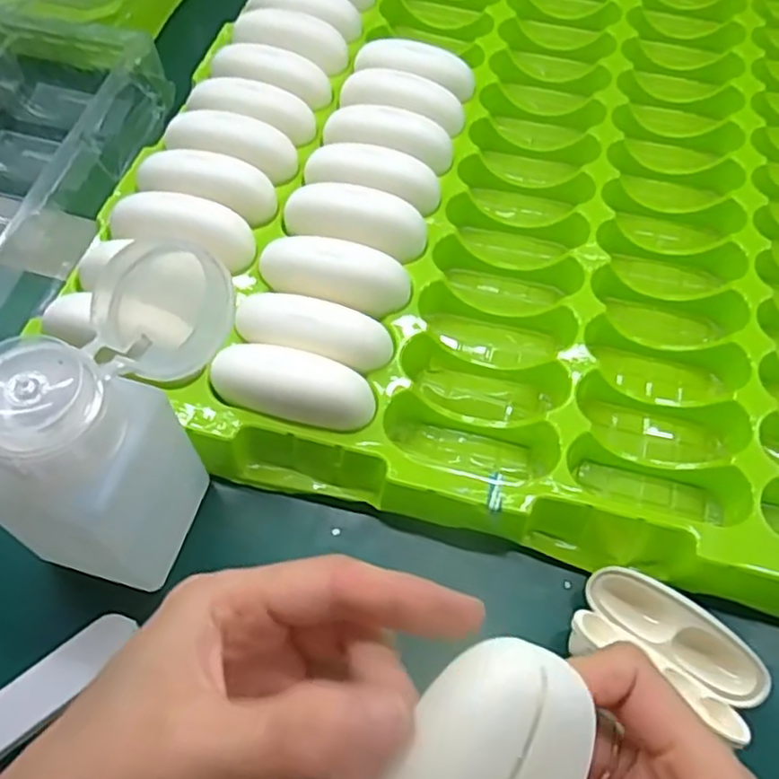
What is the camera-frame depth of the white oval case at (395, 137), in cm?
35.9
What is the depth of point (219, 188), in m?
0.318
